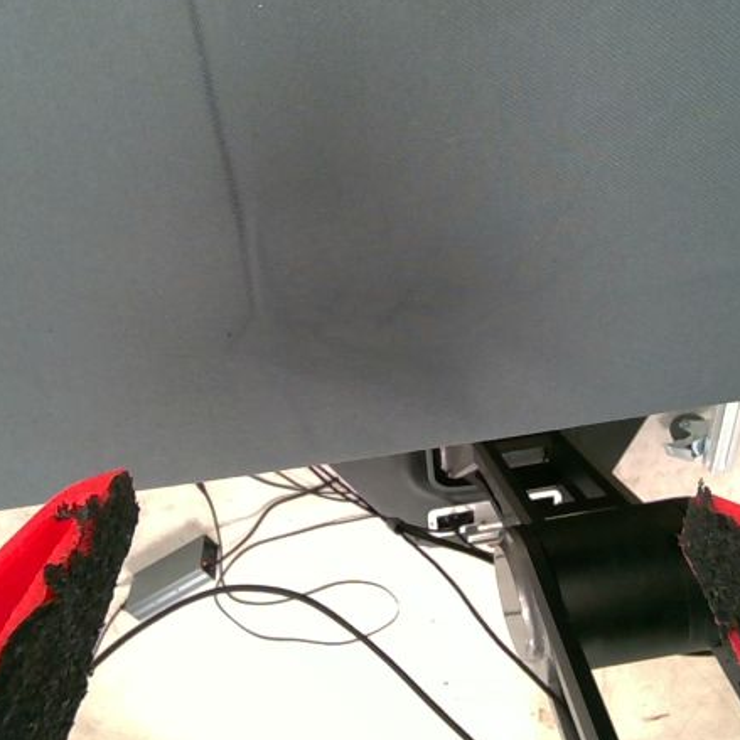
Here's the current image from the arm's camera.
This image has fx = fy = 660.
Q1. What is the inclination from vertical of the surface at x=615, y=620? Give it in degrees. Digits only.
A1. 63

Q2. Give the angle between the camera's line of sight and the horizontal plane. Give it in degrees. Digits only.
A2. 60

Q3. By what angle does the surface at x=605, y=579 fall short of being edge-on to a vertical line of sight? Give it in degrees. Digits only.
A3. 37

